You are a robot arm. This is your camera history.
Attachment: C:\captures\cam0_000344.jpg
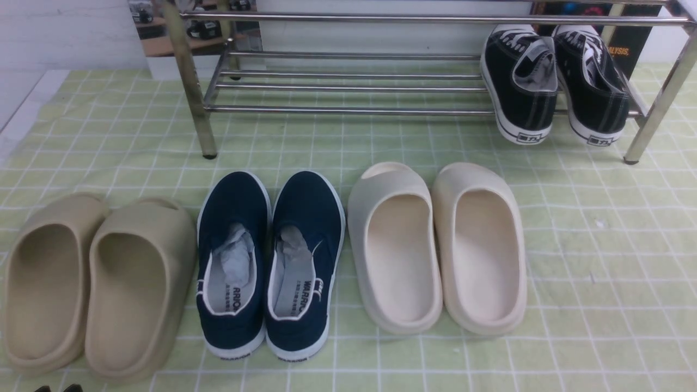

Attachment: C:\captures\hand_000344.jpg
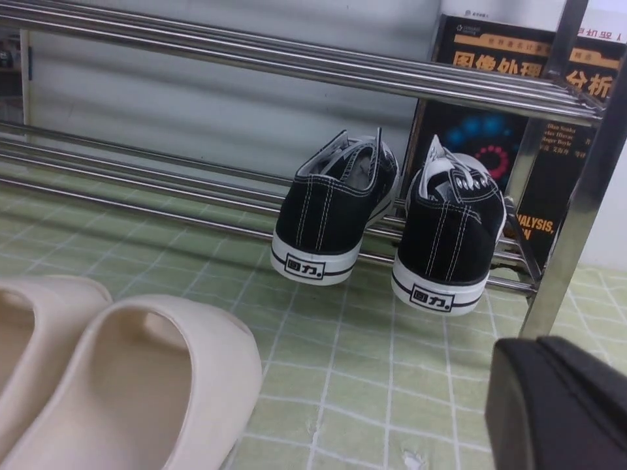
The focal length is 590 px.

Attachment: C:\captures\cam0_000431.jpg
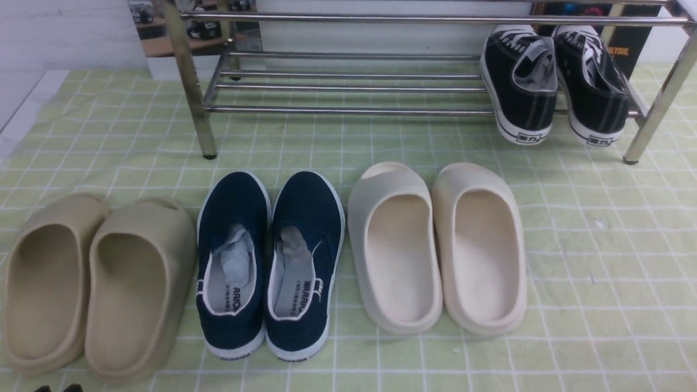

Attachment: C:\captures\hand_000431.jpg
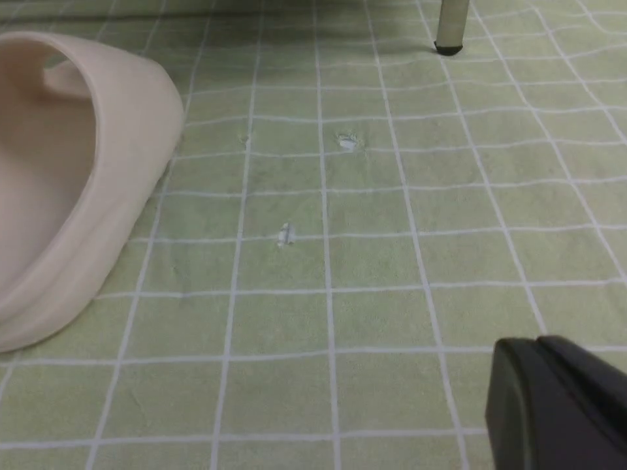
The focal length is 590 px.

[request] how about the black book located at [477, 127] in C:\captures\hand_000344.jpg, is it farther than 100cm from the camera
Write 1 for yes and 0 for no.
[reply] 0
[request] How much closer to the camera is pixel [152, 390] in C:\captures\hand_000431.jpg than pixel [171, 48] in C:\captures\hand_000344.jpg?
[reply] 23.9cm
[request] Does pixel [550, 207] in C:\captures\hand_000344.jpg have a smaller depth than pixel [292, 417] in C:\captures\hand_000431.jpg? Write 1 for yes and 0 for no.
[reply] 0
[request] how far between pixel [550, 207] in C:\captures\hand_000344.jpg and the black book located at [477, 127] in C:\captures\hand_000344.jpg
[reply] about 11.7cm
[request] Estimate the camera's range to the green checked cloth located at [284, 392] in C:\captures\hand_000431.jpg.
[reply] about 25.9cm
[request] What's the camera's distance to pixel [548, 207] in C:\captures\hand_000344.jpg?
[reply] about 64.7cm
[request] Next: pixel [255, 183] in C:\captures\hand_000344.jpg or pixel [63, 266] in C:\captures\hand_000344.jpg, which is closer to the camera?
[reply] pixel [63, 266] in C:\captures\hand_000344.jpg
